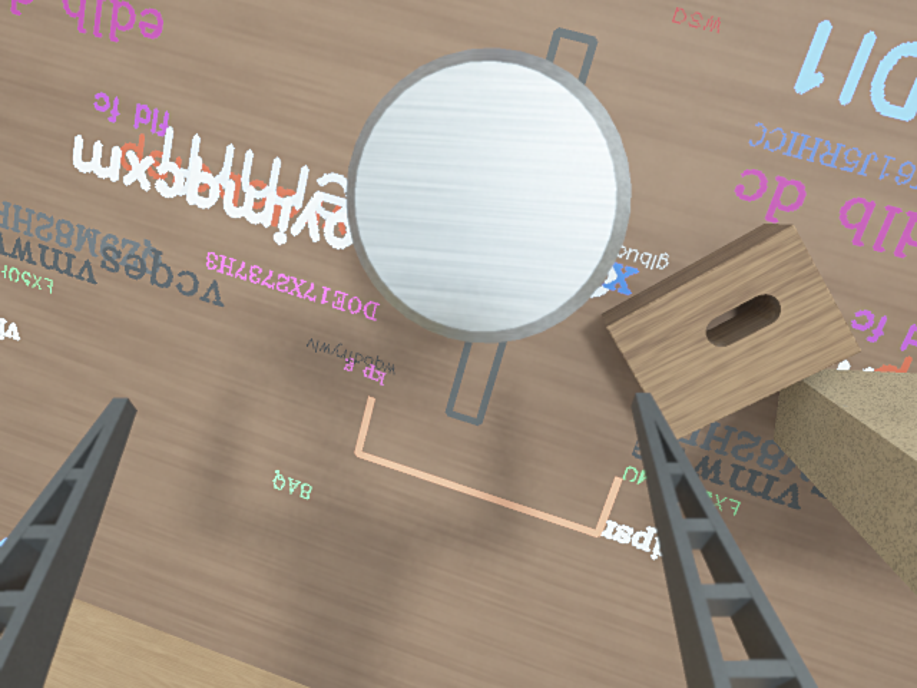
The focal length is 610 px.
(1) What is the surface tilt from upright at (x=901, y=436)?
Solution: 0 degrees
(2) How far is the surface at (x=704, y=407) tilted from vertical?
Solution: 90 degrees
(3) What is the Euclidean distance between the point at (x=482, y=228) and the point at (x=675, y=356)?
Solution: 11.2 cm
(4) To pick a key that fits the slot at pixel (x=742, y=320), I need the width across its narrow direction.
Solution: 1.2 cm
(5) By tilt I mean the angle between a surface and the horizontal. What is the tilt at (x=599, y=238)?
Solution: 2 degrees
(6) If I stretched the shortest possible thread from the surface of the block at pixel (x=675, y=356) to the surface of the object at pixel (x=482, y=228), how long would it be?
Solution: 2.2 cm
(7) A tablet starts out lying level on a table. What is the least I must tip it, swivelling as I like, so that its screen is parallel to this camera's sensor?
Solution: 15 degrees
